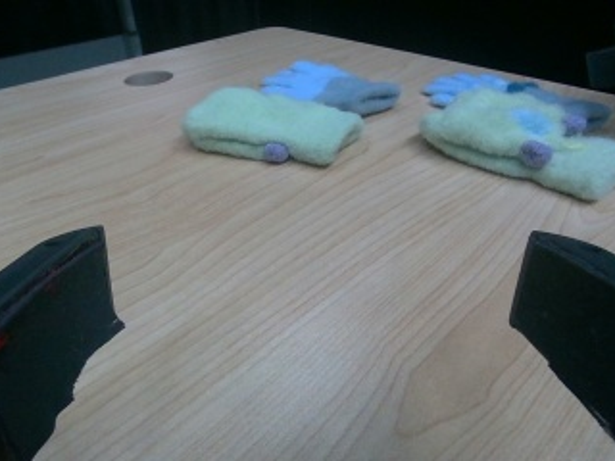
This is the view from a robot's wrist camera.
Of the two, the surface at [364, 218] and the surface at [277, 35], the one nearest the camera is the surface at [364, 218].
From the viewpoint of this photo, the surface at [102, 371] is 144 millimeters away.
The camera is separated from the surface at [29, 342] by 62 millimeters.
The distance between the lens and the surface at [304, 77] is 373 millimeters.
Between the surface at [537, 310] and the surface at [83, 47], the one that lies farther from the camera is the surface at [83, 47].
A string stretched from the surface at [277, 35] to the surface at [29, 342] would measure 566 millimeters.
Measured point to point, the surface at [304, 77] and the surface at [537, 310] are 327 millimeters apart.
